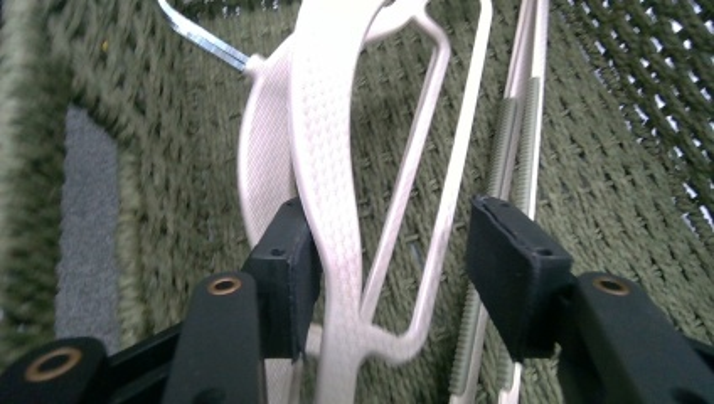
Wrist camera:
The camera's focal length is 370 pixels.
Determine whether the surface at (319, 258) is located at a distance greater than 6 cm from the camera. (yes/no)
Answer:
Yes.
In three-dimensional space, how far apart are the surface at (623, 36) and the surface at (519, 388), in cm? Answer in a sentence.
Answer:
The distance from the surface at (623, 36) to the surface at (519, 388) is 20.3 cm.
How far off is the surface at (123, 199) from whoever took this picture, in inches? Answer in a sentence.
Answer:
In camera coordinates, the surface at (123, 199) has a depth of 4.7 in.
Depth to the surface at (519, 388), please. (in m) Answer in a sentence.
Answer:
The surface at (519, 388) appears at a camera distance of 0.163 m.
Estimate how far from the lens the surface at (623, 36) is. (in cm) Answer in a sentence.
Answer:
The surface at (623, 36) is at a depth of 20.9 cm.
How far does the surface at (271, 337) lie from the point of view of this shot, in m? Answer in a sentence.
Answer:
The camera is separated from the surface at (271, 337) by 0.076 m.
